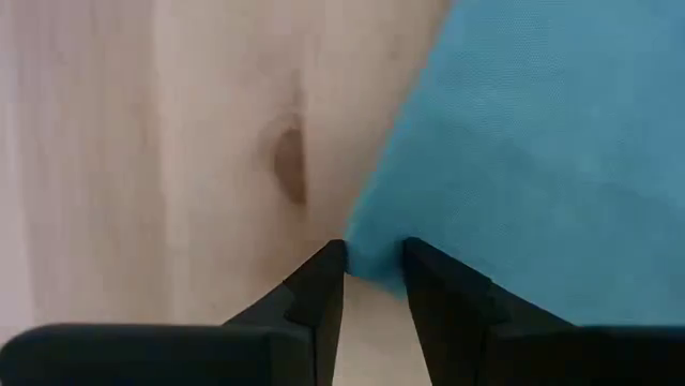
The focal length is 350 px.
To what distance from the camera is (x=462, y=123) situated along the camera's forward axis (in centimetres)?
11.1

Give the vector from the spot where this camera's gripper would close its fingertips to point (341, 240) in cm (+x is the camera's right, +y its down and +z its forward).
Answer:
(-1.1, -0.6, -0.4)

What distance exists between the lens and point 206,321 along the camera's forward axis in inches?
4.38

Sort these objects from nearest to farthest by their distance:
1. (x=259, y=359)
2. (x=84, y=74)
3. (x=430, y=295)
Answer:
(x=259, y=359), (x=430, y=295), (x=84, y=74)

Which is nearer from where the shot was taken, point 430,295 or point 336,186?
point 430,295

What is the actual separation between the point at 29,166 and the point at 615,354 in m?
0.146

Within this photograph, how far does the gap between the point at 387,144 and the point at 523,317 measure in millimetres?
66

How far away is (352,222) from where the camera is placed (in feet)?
0.365

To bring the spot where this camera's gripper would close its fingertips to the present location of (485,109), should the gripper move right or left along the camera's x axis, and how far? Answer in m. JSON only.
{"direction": "right", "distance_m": 0.035}

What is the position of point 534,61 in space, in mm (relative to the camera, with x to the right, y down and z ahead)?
(61, -43, 110)

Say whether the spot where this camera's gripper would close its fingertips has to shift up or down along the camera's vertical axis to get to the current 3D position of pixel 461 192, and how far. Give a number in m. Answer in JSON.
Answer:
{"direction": "up", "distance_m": 0.020}

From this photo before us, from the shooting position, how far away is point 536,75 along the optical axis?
111mm

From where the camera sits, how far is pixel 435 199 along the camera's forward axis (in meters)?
0.111

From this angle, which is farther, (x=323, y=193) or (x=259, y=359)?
(x=323, y=193)

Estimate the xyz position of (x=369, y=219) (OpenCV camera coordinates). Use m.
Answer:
(0.008, 0.007, 0.111)

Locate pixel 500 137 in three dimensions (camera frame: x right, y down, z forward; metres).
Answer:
(0.050, -0.019, 0.111)

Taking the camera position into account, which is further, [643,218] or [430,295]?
[643,218]

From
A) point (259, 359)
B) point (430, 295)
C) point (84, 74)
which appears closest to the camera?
point (259, 359)

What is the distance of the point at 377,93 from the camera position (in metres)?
0.109

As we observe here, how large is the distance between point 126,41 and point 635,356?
13.5 cm

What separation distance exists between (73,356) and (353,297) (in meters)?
0.086

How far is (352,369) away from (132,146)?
10.0cm

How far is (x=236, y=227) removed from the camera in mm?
110

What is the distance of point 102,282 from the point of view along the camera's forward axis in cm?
10.9

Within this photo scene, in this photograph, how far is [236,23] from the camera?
10.6 centimetres

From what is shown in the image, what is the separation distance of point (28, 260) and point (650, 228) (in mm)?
202

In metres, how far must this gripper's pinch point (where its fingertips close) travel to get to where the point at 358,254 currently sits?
0.006
